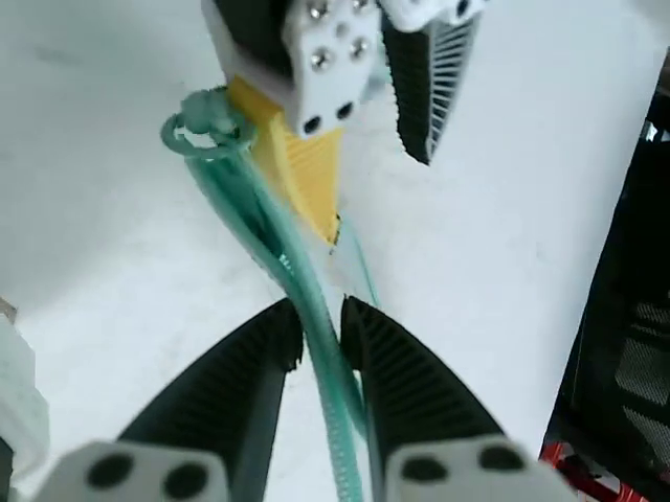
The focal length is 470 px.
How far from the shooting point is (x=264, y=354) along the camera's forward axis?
0.112 metres

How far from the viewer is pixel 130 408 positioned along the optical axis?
0.850 ft

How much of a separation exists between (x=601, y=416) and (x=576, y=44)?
1.488 ft

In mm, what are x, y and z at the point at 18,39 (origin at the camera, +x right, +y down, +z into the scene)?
(-140, -91, 200)

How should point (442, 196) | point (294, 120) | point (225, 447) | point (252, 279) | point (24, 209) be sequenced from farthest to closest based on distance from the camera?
point (442, 196) > point (252, 279) > point (24, 209) > point (294, 120) > point (225, 447)

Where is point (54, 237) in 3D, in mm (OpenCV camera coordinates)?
(-137, -6, 223)

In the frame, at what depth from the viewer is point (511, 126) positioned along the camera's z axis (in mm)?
390

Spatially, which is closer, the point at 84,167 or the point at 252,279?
the point at 84,167

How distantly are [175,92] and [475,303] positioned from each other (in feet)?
0.953

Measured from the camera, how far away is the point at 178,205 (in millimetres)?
253

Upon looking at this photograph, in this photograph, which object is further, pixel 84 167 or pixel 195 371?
pixel 84 167

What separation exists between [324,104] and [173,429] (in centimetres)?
7.5

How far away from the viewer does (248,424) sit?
89 millimetres

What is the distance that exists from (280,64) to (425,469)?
8.4cm

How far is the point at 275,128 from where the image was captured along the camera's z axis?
0.377 ft

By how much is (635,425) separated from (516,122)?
0.404 metres

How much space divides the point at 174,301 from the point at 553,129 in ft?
1.143

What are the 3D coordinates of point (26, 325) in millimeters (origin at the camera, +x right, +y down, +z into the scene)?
(-151, 35, 224)

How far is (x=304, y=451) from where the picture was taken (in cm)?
33.5

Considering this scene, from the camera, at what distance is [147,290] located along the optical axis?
0.827ft

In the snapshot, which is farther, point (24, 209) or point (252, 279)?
point (252, 279)

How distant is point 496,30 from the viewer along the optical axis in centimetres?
35.9

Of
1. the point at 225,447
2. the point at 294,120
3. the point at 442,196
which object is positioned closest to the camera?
the point at 225,447
